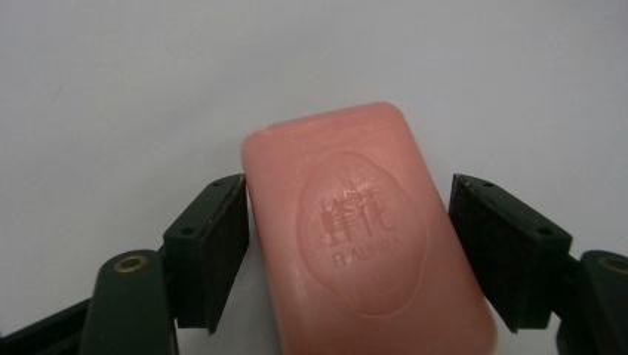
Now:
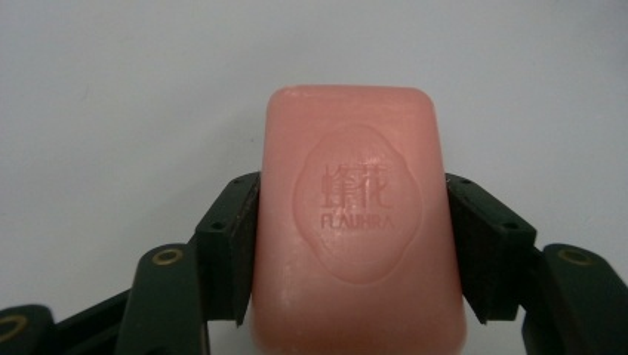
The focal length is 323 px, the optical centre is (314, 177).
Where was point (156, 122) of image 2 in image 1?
[135, 122]
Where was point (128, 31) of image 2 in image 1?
[109, 22]
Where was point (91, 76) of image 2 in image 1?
[66, 70]
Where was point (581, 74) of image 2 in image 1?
[610, 73]
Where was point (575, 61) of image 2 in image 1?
[603, 58]
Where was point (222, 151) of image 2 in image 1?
[208, 156]
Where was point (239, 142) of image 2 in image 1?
[226, 146]
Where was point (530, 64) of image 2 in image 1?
[553, 61]
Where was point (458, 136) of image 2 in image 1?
[472, 141]
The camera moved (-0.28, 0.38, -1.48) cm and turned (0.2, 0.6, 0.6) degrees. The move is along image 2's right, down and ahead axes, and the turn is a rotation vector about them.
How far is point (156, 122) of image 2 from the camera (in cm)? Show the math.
Match in image 1: (135, 122)
Lens distortion: small
Without the rotation = (135, 122) rotated by (-0.2, -0.6, -0.6) degrees = (130, 125)
Shift in x = 130 - 156 = -26 px
Pixels from centre = 130 - 314 = -184 px
Depth = (focal length * move right - pixels from centre * move ahead) / shift = (323 * (-0.28) - (-184) * (-1.48)) / (-26) = (-90.44 - 272.32) / (-26) = -362.76 / (-26) = 14.0 cm
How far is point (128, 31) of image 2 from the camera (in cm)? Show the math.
Match in image 1: (109, 22)
Lens distortion: small
Without the rotation = (109, 22) rotated by (-0.2, -0.6, -0.6) degrees = (103, 25)
Shift in x = 103 - 128 = -25 px
Pixels from centre = 103 - 314 = -211 px
Depth = (focal length * move right - pixels from centre * move ahead) / shift = (323 * (-0.28) - (-211) * (-1.48)) / (-25) = (-90.44 - 312.28) / (-25) = -402.72 / (-25) = 16.1 cm
